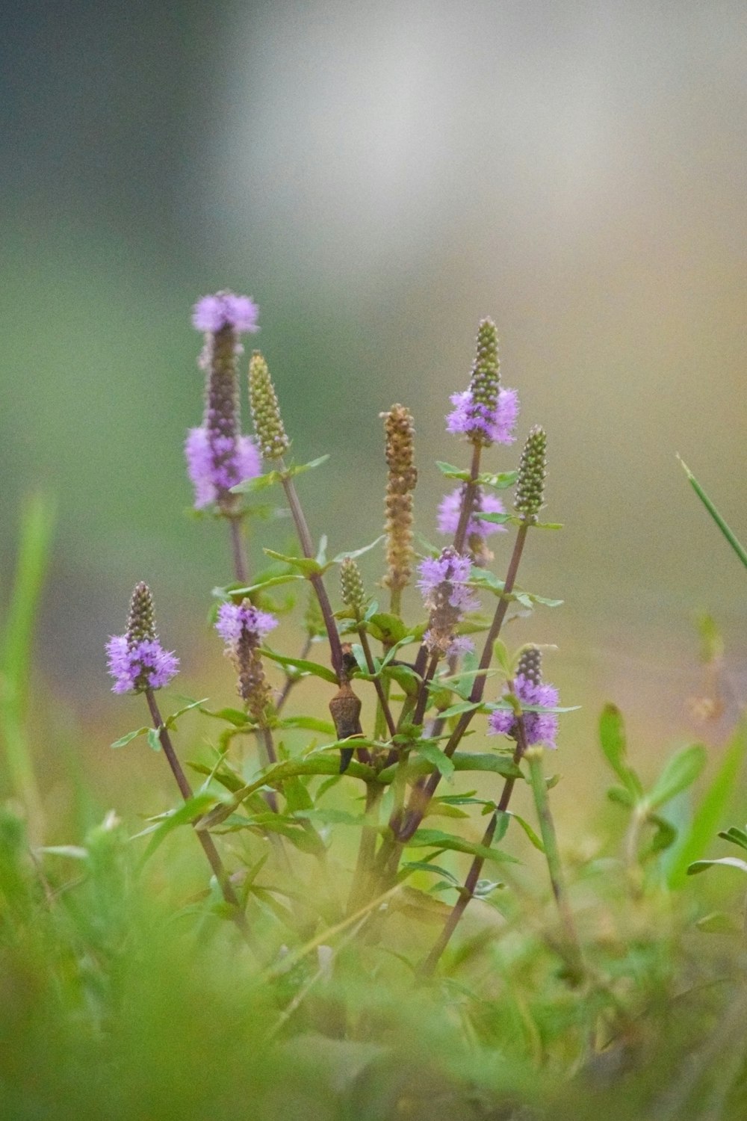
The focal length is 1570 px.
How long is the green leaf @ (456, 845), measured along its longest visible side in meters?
0.024 meters
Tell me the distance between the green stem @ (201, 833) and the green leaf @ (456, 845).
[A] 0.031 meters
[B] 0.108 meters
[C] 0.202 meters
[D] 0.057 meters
D
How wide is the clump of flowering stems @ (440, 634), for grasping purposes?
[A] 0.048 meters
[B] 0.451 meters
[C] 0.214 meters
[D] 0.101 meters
D
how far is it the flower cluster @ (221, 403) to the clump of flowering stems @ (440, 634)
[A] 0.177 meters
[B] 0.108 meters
B
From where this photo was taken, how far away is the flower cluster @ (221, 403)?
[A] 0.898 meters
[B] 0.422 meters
B
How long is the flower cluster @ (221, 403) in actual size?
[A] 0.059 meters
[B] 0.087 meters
A
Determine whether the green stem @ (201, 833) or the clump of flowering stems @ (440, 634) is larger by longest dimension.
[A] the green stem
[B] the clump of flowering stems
B
